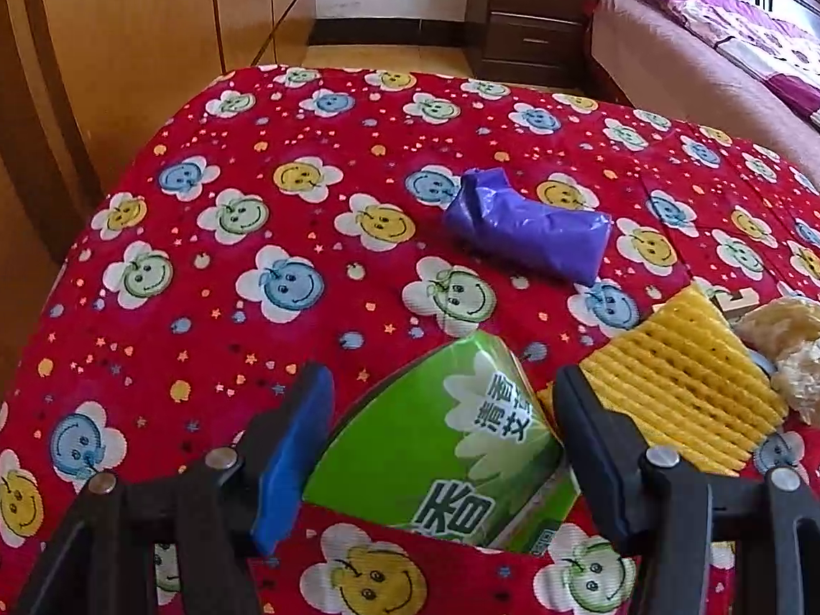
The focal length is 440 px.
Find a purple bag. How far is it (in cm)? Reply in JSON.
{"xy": [529, 234], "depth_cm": 19.3}
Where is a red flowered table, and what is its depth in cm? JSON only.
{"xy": [236, 328], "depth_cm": 16.5}
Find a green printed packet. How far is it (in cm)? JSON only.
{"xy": [445, 465], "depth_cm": 8.8}
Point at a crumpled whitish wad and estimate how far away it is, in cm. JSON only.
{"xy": [805, 357], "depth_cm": 13.6}
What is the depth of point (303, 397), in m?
0.096
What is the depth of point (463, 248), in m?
0.209
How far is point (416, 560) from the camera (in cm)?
11.5
